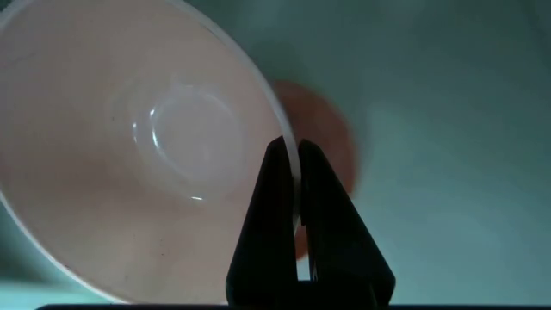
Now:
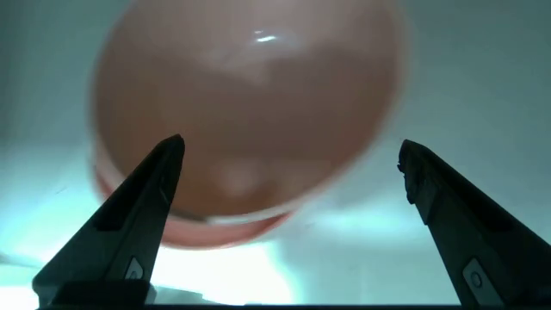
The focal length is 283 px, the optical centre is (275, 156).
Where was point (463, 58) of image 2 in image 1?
[456, 116]
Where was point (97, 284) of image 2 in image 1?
on the gripper
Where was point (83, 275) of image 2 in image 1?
on the gripper
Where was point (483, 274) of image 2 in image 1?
on the gripper
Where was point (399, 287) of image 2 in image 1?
out of view
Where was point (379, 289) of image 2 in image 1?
out of view
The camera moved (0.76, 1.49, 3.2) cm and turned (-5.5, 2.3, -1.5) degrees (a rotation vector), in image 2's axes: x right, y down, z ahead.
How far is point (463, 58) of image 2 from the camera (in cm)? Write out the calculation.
Same point in image 1: (456, 116)
Lens distortion: small
With the camera's turn undone = (456, 116) rotated by (5.5, -2.3, 1.5) degrees = (445, 94)
Parallax in y = 94 - 58 = 36 px
Pixels from centre = 94 - 156 = -62 px
Depth = (focal length · move down - pixels from centre · move ahead) / parallax = (283 · 1.49 - (-62) · 3.2) / 36 = (421.67 - (-198.4)) / 36 = 620.07 / 36 = 17.2 cm
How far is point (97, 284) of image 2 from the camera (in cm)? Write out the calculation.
Same point in image 1: it moves with the camera, so can't triangulate
Depth ≈ 6.0 cm
